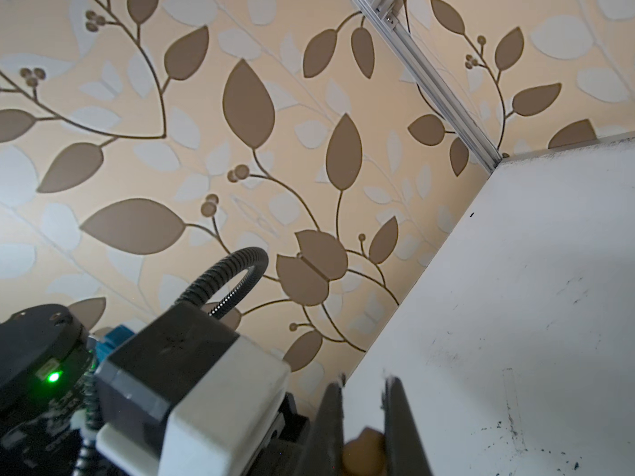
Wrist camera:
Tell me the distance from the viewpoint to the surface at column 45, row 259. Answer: 22.7 inches.
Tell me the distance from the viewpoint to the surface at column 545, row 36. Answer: 16.3 inches.
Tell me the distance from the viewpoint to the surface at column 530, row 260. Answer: 16.1 inches.
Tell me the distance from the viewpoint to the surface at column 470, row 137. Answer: 26.7 inches.
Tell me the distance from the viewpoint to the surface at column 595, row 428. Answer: 9.6 inches.
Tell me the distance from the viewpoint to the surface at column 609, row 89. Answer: 15.6 inches.
